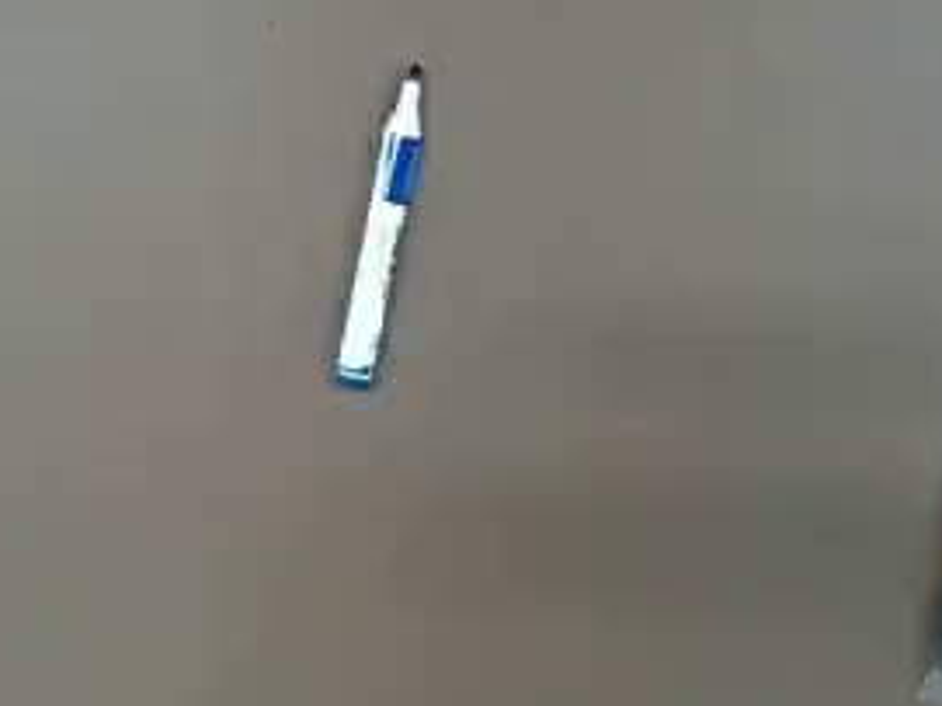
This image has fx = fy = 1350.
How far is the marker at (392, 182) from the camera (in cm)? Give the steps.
Real size ≈ 13.6 cm
Edge pixels: (352, 388), (416, 67)
Size in pixels = √((416 - 352)² + (388 - 67)²) = 327 px
Distance = focal length × real size / size in pixels = 1350 × 13.6 / 327 = 56.1 cm
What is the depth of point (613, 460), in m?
0.58
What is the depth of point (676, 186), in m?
0.57
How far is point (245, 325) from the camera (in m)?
0.57
